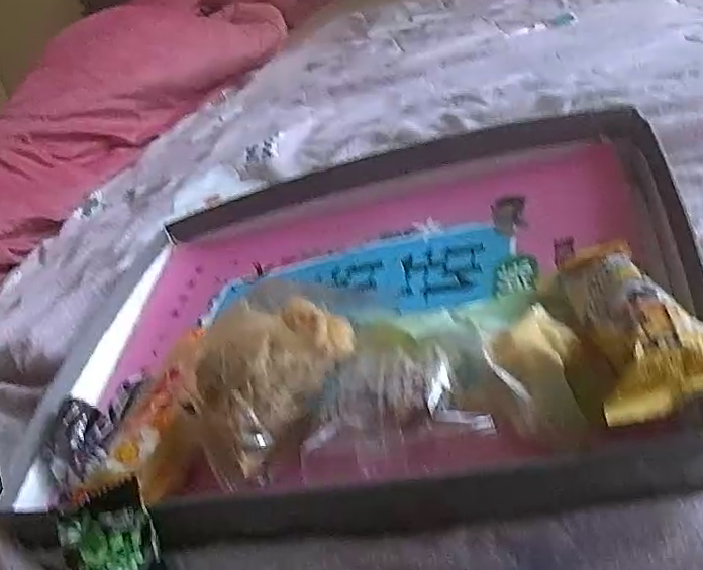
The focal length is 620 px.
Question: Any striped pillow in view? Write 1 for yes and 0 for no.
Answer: 0

Question: Where in the image do you see any crowded snacks, and how far from the camera (in cm)?
Answer: (x=413, y=376), 18 cm

Question: In this picture, how far from the camera is the tray at (x=413, y=502) (cm)? A rough figure will do. Answer in a sentence.
Answer: The camera is 16 cm from the tray at (x=413, y=502).

